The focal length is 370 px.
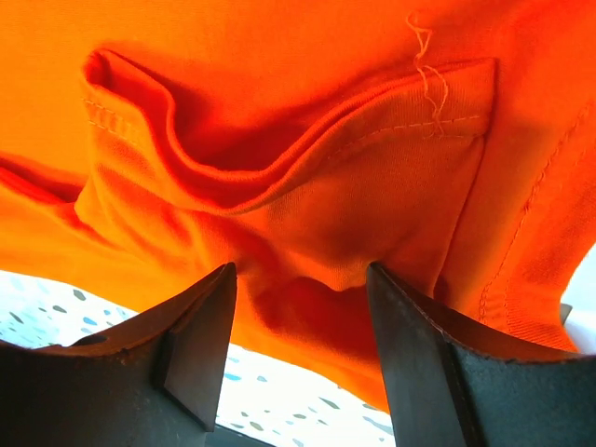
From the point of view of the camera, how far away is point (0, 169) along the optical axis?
0.19 meters

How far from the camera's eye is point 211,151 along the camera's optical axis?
134mm

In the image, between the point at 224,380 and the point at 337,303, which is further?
the point at 224,380

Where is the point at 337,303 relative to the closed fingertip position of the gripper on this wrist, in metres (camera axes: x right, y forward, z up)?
(0.015, 0.006, -0.013)

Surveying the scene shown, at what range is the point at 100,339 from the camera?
7.5 cm

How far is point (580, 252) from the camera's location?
109mm

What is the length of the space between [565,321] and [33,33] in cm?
22.1

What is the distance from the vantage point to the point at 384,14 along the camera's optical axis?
90 mm

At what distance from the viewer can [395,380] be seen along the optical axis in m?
0.11

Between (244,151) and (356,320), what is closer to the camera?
(244,151)

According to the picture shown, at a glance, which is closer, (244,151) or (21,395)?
(21,395)

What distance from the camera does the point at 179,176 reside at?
0.13m

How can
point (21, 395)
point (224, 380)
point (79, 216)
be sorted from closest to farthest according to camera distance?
point (21, 395), point (79, 216), point (224, 380)

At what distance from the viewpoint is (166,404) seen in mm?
75

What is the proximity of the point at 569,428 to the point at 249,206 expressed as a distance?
0.10m

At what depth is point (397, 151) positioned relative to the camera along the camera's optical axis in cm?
10.7

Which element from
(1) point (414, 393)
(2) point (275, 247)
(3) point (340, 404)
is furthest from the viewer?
(3) point (340, 404)

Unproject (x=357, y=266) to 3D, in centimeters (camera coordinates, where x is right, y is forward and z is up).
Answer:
(1.9, 13.8, -1.4)

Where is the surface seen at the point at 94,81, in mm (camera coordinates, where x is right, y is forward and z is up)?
(-76, 131, 53)

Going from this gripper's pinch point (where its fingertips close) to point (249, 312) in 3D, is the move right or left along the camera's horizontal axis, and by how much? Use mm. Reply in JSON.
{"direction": "left", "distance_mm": 24}

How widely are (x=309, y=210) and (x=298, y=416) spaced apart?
0.716 feet

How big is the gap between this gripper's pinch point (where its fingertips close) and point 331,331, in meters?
0.03

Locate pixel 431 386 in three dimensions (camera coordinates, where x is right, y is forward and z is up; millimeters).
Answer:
(27, 77, -33)

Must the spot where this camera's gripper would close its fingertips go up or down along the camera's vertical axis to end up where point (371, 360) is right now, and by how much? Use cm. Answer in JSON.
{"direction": "down", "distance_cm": 3.7}

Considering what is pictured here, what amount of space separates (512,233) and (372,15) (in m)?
0.07

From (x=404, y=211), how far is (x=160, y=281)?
0.467 ft

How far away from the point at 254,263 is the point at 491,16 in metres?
0.11
